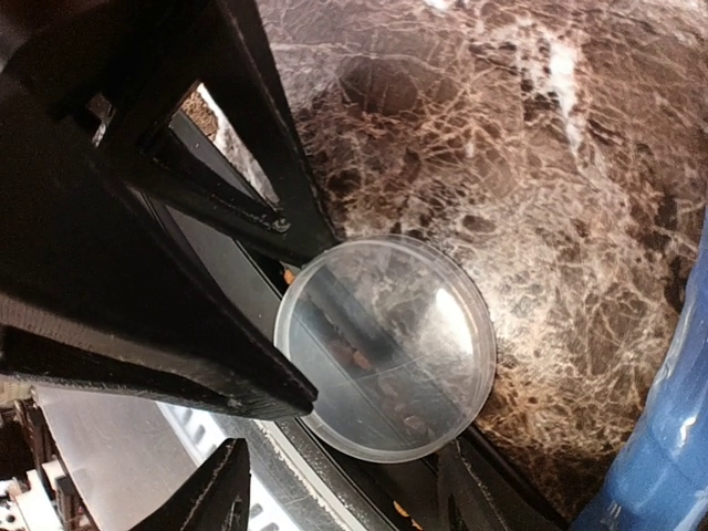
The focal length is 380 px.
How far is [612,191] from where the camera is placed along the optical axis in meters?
0.069

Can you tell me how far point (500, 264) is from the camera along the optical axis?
0.086 metres

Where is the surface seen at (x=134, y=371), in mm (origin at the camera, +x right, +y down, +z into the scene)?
(-40, 20, 63)

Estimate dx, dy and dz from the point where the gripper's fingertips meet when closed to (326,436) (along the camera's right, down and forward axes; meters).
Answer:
(-0.006, 0.000, 0.014)

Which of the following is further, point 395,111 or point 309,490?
point 309,490

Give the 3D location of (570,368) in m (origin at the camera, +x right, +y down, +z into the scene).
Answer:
(0.054, 0.024, 0.077)

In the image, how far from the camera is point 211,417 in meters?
0.147

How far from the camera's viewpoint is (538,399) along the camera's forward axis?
3.22 inches

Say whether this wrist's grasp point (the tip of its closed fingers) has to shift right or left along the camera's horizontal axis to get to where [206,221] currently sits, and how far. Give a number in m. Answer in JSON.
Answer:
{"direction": "left", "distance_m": 0.040}

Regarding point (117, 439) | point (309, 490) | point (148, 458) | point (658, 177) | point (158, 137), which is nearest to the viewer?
point (658, 177)

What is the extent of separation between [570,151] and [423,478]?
9.9cm

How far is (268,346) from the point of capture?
62 millimetres

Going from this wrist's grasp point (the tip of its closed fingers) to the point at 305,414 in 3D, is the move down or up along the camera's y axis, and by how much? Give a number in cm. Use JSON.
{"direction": "up", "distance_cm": 2.2}

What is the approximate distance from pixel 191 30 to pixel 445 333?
0.093 meters

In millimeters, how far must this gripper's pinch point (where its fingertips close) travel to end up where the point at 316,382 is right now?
25

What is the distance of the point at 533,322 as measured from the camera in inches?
3.23

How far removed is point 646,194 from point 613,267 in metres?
0.019

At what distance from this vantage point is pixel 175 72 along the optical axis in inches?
2.89

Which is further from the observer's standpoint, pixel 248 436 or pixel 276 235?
pixel 248 436

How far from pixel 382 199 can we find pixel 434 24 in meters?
0.052

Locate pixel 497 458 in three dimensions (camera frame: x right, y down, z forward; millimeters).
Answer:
(41, 52, 88)

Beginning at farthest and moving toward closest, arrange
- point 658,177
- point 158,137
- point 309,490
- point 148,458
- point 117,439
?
point 117,439
point 148,458
point 309,490
point 158,137
point 658,177

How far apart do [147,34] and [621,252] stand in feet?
0.380

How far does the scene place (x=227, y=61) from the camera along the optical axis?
71 mm

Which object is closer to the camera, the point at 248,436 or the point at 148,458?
the point at 248,436

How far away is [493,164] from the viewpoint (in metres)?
0.084

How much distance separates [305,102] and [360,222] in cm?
4.4
